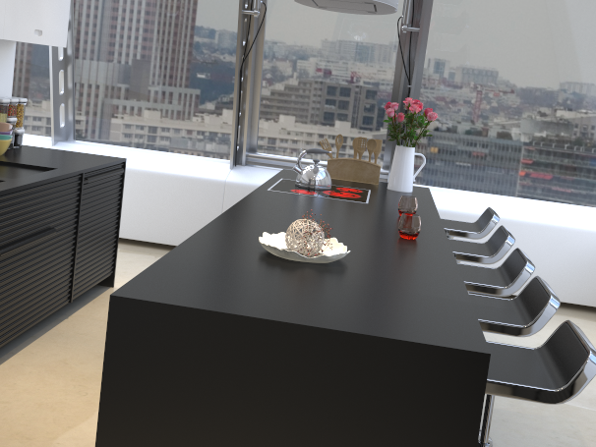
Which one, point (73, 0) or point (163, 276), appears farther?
point (73, 0)

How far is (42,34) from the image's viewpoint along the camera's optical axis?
16.8 feet

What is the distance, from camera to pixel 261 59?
6921 mm

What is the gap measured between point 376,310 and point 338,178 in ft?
11.0

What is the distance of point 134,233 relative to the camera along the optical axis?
7009mm

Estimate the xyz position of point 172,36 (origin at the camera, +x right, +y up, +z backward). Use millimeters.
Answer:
(-1018, 1517, -6967)

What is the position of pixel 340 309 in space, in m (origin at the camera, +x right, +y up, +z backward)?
(0.12, -0.24, -2.50)

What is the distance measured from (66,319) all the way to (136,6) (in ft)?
10.00

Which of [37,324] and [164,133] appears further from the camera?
[164,133]

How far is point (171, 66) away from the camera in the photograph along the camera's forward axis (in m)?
7.07

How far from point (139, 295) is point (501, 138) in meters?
5.08

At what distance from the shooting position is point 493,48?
666 cm

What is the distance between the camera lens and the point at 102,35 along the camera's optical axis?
7.05 m

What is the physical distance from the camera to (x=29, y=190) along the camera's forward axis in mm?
4100

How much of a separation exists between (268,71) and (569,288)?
286 centimetres

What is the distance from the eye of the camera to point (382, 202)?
4914mm

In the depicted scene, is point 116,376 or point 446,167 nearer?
point 116,376

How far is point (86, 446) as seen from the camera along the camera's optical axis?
3.37 m

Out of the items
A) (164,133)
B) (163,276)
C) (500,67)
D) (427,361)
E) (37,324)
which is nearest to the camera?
(427,361)

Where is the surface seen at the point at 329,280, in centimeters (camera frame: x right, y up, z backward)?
(10, -18, -285)

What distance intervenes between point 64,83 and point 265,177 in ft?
6.24

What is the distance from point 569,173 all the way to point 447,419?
201 inches

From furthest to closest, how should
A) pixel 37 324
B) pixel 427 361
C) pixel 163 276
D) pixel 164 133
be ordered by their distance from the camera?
pixel 164 133, pixel 37 324, pixel 163 276, pixel 427 361
